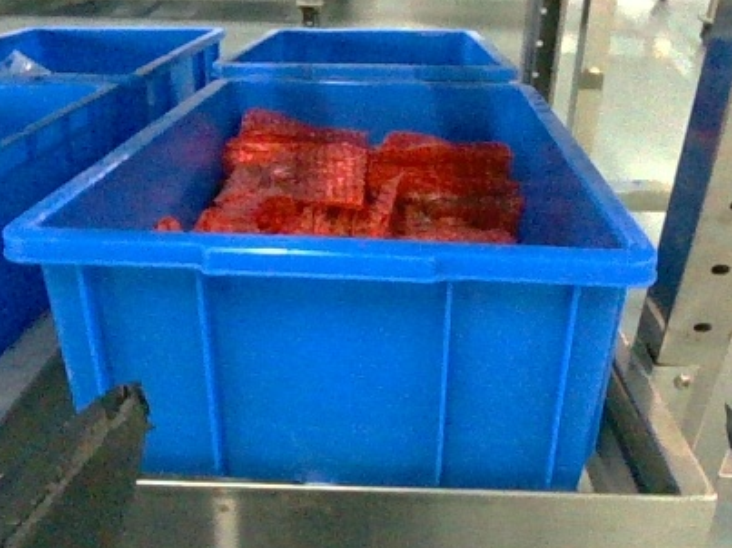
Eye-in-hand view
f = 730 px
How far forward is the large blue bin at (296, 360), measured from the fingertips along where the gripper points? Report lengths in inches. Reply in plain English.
I'd say 9.7 inches.
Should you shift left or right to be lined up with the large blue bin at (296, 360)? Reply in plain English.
Left, judging by the image.
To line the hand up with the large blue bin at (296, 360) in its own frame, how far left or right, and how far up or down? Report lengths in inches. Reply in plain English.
Move the gripper 2.0 inches left and 7.7 inches down.
